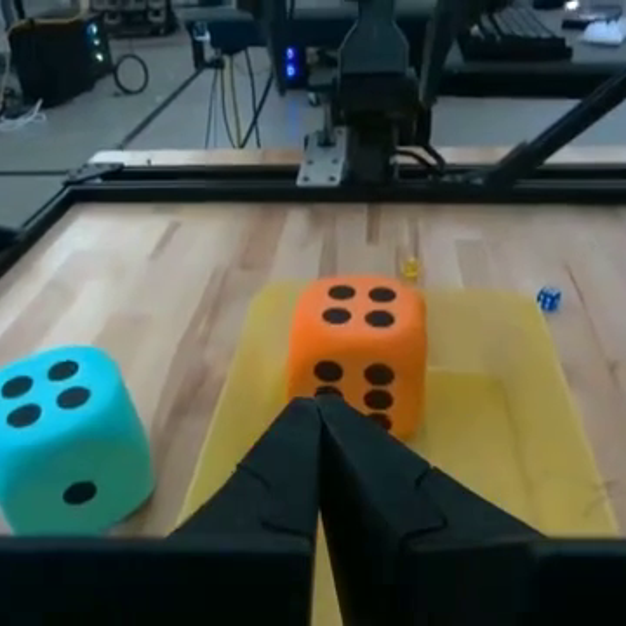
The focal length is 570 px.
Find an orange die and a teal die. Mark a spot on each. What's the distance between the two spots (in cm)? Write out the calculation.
Orange die: at (359, 319), depth: about 33.3 cm
Teal die: at (61, 442), depth: about 28.0 cm
Gap in the image plane: about 16.8 cm
Depth gap = 33.3 - 28.0 = 5.3 cm
Total distance = sqrt(gap in the image plane^2 + depth gap^2) = sqrt(16.8^2 + 5.3^2) = 17.6 cm
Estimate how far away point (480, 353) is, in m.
0.40
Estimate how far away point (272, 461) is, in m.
0.08
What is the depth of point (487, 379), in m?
0.40
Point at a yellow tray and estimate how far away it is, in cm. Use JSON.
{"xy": [501, 437], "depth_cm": 35.7}
